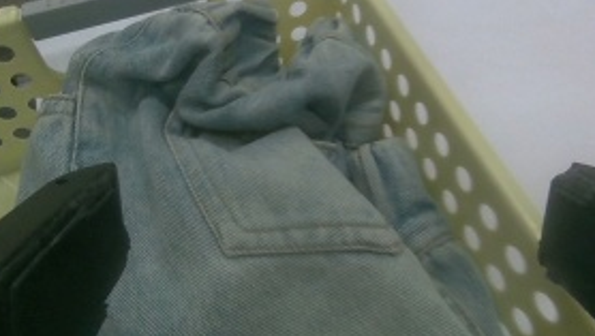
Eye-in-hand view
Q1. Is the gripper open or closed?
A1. The gripper is open.

Q2. Work out how far the crumpled light-blue denim jeans at pixel [281, 206] is from the camera's viewpoint. Give it in cm. Just the number.
A2. 14.5

Q3. Say how far the surface at [510, 114] is from the crumpled light-blue denim jeans at pixel [281, 206]. Give it in cm. Just the number.
A3. 17.1

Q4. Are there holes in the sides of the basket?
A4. Yes, the basket's sides have holes in them.

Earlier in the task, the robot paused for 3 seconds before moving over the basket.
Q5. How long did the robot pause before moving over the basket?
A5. 3 seconds

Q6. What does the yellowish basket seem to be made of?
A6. Plastic

